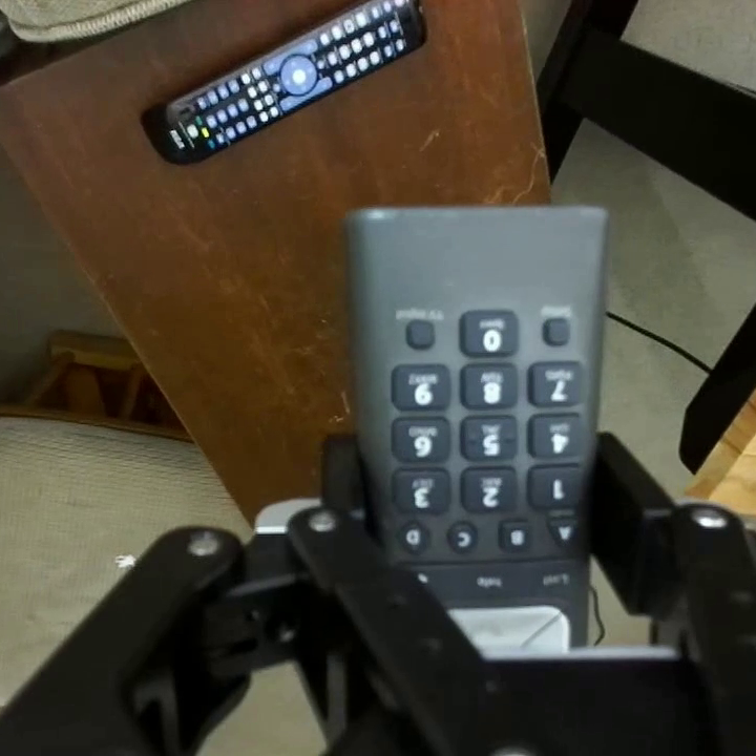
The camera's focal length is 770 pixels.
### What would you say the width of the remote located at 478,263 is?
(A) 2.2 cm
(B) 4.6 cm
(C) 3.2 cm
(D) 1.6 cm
B

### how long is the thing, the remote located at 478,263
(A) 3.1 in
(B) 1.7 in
A

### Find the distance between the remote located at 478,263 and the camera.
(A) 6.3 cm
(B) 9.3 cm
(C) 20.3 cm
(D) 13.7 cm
D

